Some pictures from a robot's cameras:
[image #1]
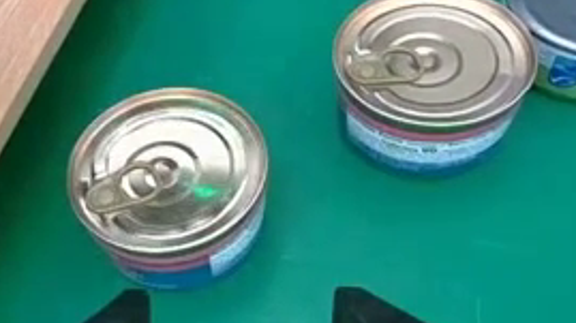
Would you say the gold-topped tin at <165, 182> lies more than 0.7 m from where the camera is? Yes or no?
no

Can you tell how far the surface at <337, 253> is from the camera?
0.31 m

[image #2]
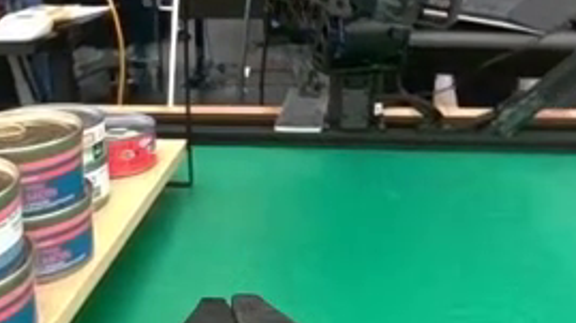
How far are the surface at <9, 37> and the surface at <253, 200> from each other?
1.71 m

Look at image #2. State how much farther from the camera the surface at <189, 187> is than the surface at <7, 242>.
0.34 m

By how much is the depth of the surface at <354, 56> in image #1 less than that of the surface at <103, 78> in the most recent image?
2.47 m

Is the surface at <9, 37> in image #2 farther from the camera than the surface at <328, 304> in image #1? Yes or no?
yes

